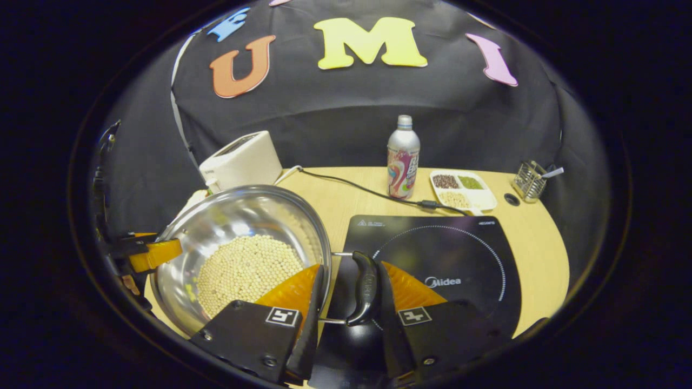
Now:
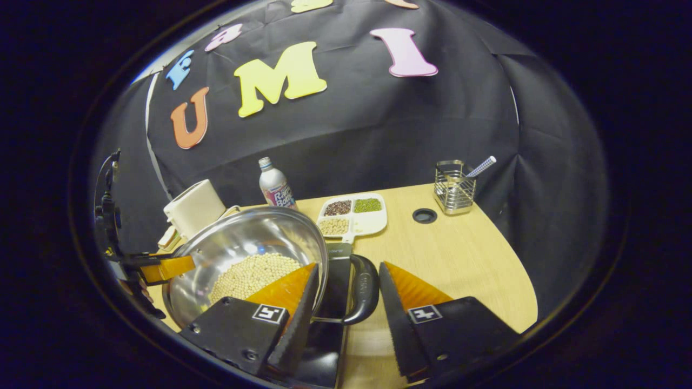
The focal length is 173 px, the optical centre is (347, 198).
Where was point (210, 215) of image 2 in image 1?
[265, 175]
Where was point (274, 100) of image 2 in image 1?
[368, 60]
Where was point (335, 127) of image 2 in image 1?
[431, 103]
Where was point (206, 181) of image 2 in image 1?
[265, 133]
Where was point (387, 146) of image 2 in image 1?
[470, 132]
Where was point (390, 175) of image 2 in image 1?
[465, 158]
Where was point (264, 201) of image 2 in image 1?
[328, 165]
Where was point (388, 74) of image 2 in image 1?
[482, 73]
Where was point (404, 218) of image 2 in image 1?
[500, 200]
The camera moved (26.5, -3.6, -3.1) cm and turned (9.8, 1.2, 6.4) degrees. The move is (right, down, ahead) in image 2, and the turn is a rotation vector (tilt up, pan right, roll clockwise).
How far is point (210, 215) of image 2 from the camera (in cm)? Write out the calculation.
Match in image 1: (265, 175)
Lens distortion: too large to triangulate
Estimated depth ~ 48.8 cm
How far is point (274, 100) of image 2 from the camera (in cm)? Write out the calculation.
Match in image 1: (368, 60)
Lens distortion: too large to triangulate
Estimated depth ~ 48.2 cm
